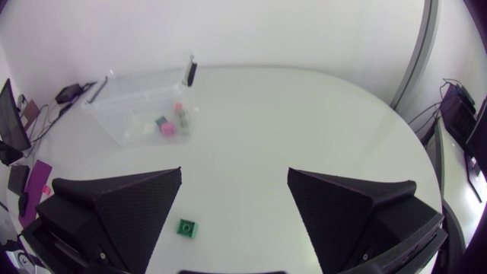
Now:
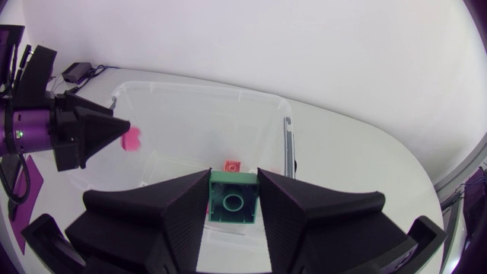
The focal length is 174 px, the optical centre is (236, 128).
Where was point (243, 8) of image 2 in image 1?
[177, 16]
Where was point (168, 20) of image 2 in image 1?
[133, 36]
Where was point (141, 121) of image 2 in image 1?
[123, 91]
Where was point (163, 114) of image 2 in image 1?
[134, 81]
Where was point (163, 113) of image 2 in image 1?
[135, 80]
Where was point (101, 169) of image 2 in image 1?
[98, 137]
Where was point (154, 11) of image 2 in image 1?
[122, 32]
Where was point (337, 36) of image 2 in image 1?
[240, 12]
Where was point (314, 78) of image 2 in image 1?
[236, 47]
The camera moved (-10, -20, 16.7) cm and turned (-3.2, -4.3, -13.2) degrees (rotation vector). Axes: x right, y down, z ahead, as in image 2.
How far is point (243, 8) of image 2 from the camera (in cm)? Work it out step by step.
Same point in image 1: (177, 16)
Lens distortion: too large to triangulate
Depth by eye ~ 35.5 cm
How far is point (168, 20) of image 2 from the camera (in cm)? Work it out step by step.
Same point in image 1: (133, 36)
Lens distortion: too large to triangulate
Depth by eye ~ 42.3 cm
